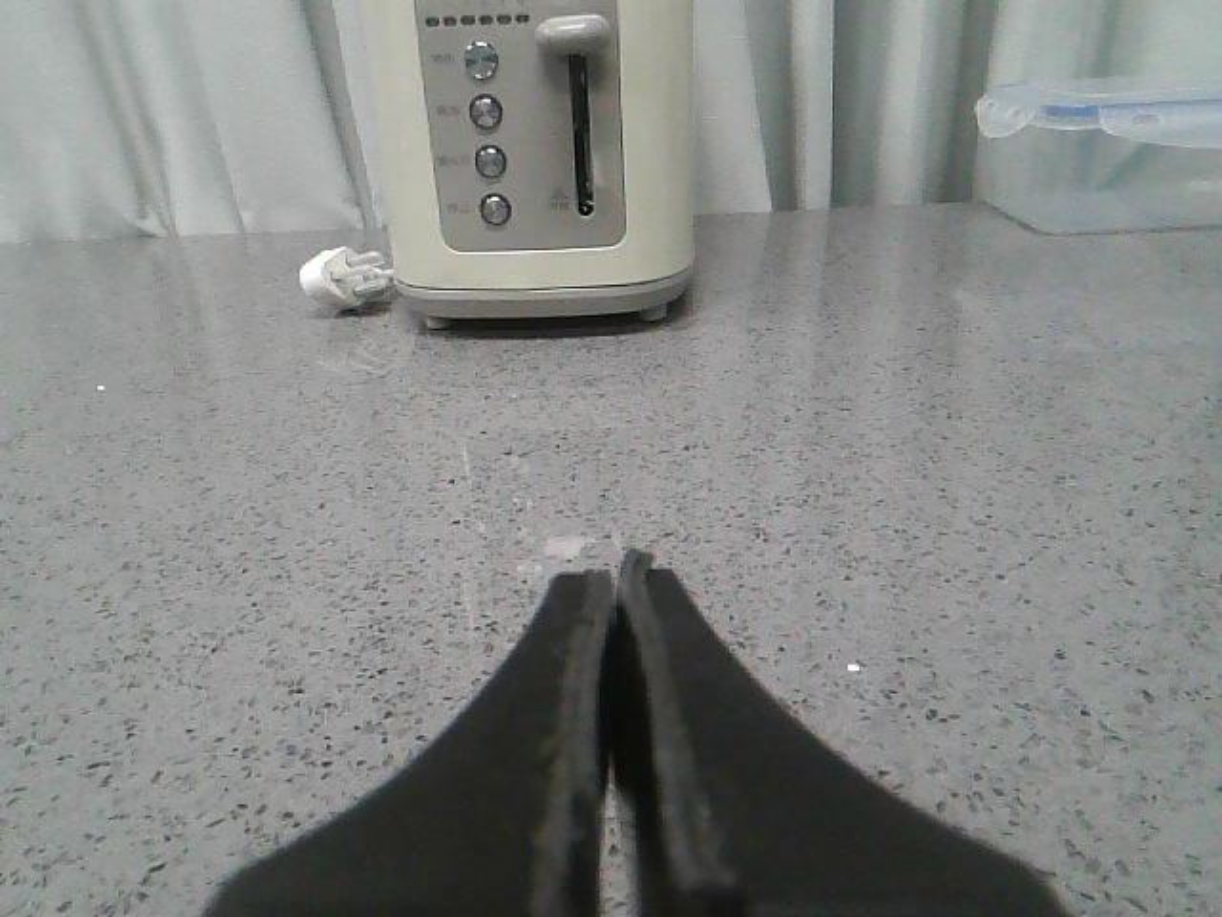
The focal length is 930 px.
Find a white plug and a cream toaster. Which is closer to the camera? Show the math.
White plug: at (346, 277), depth ≈ 48.1 cm
Cream toaster: at (535, 163), depth ≈ 40.8 cm
Compare the depths: 40.8 < 48.1
Answer: cream toaster
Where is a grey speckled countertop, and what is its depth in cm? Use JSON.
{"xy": [915, 480], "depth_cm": 30.9}
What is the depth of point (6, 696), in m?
0.232
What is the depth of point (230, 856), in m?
0.185
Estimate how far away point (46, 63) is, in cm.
63.7
